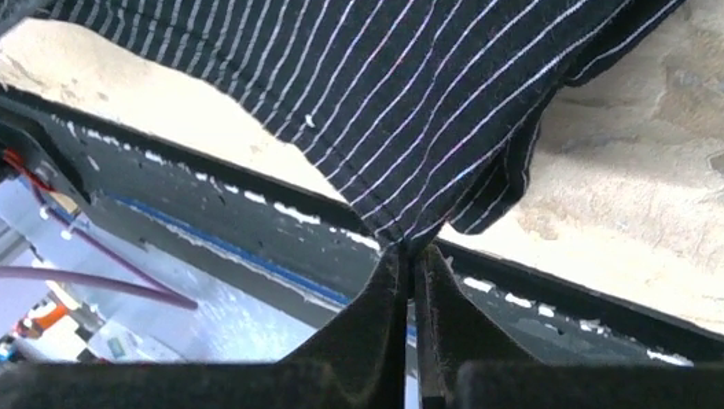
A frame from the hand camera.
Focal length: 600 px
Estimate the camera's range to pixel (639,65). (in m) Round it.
0.11 metres from the camera.
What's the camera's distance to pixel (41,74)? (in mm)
Estimated at 326 millimetres.
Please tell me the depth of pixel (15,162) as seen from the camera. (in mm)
439 millimetres, roughly.
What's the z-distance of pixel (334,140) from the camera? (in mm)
It's 178 millimetres away.
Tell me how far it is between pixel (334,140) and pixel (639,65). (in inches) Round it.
Somewhere around 4 inches.
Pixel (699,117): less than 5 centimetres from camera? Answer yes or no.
No.
